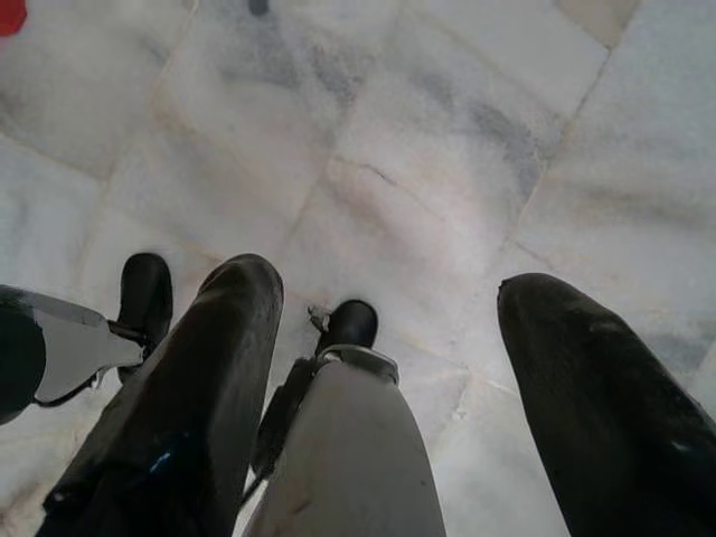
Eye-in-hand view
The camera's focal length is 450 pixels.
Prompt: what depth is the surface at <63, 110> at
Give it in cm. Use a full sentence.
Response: Measured from the camera, the surface at <63, 110> is 63.9 cm away.

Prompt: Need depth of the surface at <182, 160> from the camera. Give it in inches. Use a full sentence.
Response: From the viewpoint of this photo, the surface at <182, 160> is 24.9 in away.

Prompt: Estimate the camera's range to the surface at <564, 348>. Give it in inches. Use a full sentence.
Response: Seen from the camera, the surface at <564, 348> lies at a depth of 2.8 in.

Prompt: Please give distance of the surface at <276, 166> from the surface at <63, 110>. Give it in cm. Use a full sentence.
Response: Measured in 3D, the distance from the surface at <276, 166> to the surface at <63, 110> is 31.6 cm.

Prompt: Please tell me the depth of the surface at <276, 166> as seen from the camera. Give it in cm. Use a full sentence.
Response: From the viewpoint of this photo, the surface at <276, 166> is 62.8 cm away.

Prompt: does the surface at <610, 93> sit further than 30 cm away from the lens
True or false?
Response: True

